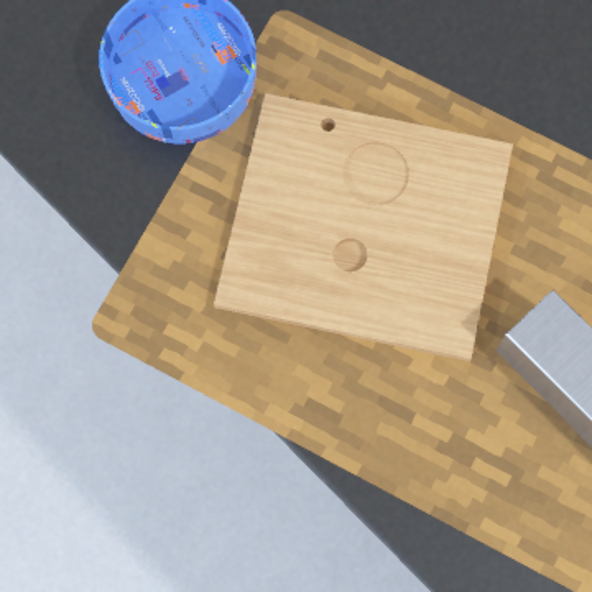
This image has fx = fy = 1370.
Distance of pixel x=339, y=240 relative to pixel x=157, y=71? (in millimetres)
193
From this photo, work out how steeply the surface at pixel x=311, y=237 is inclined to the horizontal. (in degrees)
0
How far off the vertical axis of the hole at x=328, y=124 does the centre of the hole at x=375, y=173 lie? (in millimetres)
52
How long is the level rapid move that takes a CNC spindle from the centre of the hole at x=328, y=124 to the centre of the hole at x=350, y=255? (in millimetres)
102
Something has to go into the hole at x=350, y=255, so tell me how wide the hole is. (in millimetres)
25
